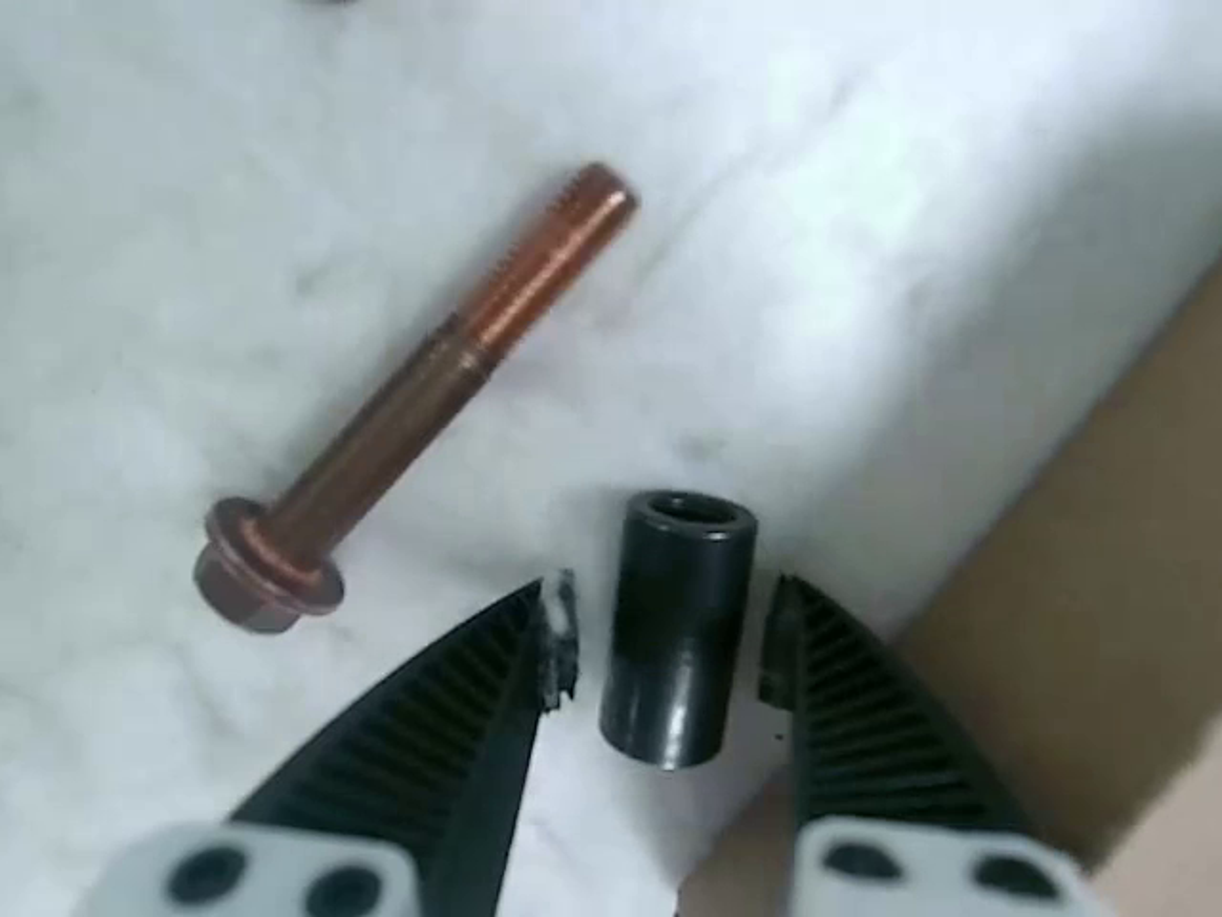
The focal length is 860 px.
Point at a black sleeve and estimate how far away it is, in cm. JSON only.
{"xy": [678, 633], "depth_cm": 11.6}
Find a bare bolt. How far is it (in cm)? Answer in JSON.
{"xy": [411, 402], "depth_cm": 10.8}
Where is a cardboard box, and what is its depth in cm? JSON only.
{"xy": [1070, 633], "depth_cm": 10.0}
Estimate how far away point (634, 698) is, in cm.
12.0
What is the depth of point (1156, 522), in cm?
9.9
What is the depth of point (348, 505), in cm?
11.1
